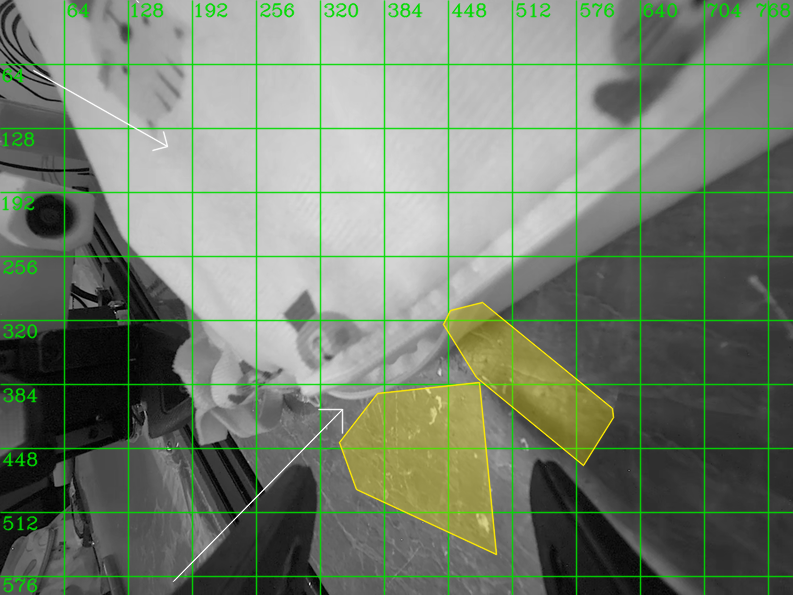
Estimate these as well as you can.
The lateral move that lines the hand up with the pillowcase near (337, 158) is 0.020 m to the left.
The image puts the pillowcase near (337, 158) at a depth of 0.079 m.
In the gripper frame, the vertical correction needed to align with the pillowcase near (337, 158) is 0.076 m up.
